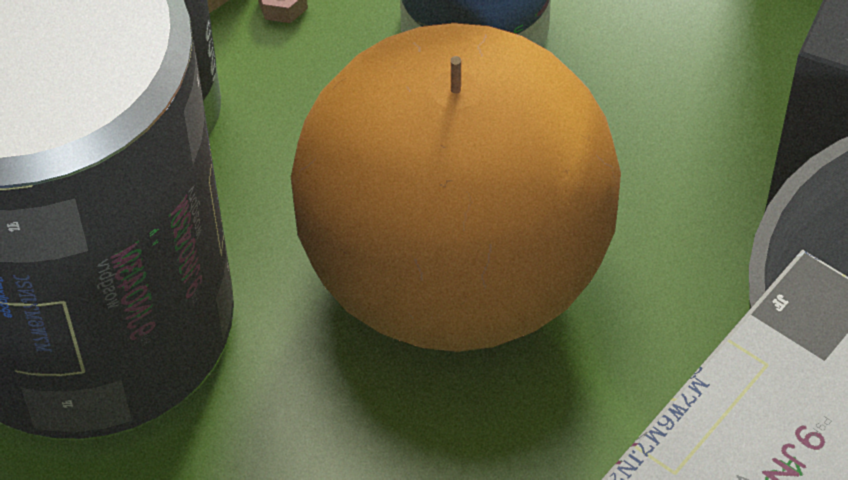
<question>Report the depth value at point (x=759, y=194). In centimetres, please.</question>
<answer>52.9cm</answer>
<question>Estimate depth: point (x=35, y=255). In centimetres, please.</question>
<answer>42.0cm</answer>
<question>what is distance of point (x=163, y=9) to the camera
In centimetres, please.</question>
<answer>42.2cm</answer>
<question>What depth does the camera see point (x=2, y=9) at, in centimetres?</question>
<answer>42.2cm</answer>
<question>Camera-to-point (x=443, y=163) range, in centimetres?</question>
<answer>44.7cm</answer>
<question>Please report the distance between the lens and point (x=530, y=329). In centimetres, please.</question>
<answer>47.5cm</answer>
